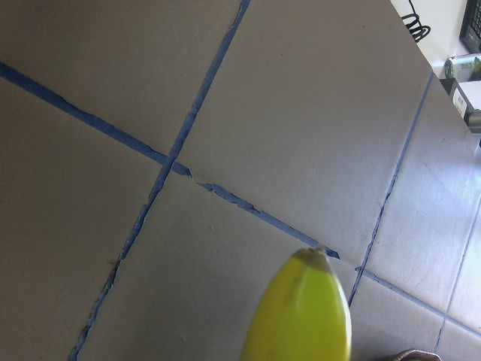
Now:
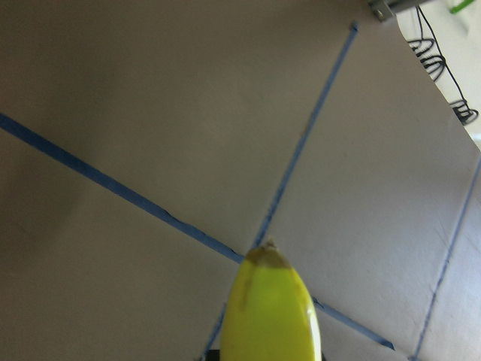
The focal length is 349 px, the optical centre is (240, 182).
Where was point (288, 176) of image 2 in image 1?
[214, 70]
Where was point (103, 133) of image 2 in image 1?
out of view
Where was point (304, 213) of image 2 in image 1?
[234, 114]
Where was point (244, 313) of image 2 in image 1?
moved
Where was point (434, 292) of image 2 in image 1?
[382, 206]
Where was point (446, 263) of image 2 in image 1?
[395, 177]
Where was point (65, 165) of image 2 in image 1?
out of view
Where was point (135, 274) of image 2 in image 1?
[31, 167]
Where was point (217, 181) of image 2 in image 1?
[125, 68]
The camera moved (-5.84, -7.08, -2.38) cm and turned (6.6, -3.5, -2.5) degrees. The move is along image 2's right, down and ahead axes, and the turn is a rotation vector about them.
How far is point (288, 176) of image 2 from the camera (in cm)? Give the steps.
Match in image 1: (214, 70)
Lens distortion: small
With the camera's turn undone = (214, 70) rotated by (-6.6, 3.5, 2.5) degrees = (240, 113)
Disparity in y = 113 − 176 = -63 px
Pixels from centre = 113 − 182 = -69 px
Depth = (focal length × move down − pixels from centre × move ahead) ÷ disparity = (349 × (-7.08) − (-69) × (-2.38)) ÷ (-63) = (-2470.92 − 164.22) ÷ (-63) = -2635.14 ÷ (-63) = 41.8 cm
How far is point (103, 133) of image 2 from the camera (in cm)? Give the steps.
Match in image 1: out of view, so can't triangulate
Depth ≈ 30.1 cm
